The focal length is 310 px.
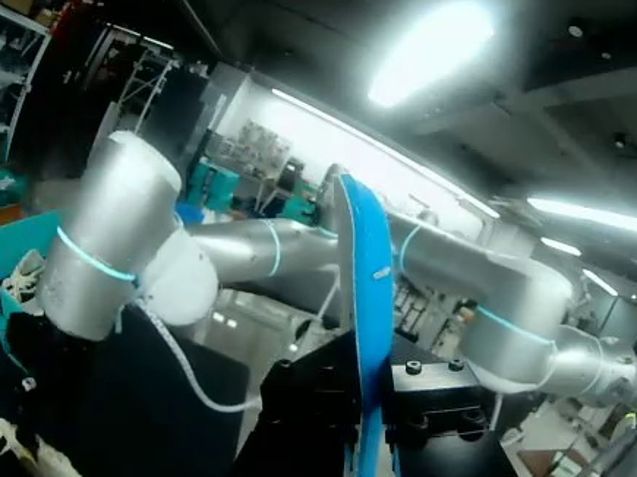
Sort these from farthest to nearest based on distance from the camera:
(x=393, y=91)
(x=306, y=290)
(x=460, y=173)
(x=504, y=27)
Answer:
(x=460, y=173) → (x=393, y=91) → (x=504, y=27) → (x=306, y=290)

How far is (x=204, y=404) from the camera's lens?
0.58 metres

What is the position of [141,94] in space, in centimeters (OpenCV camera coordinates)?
(-288.8, -215.3, 389.4)

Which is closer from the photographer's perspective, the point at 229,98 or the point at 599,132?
the point at 599,132

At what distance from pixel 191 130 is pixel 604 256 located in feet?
22.59

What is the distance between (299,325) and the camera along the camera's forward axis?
4.572 feet

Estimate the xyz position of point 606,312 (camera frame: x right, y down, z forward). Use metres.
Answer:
(5.386, 1.559, 3.852)

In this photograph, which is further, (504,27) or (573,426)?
(573,426)

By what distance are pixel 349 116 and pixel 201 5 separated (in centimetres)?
343.5

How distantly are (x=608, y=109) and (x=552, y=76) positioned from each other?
759mm

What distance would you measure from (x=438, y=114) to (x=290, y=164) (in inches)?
101.91

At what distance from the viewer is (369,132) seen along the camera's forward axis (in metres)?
5.28

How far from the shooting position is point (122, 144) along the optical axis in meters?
0.22

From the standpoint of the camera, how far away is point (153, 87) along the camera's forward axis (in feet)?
12.76

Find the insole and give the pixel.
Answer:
(366, 344)

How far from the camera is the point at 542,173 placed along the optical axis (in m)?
3.96

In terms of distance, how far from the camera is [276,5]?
3.33 metres

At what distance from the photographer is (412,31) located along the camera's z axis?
8.847 ft
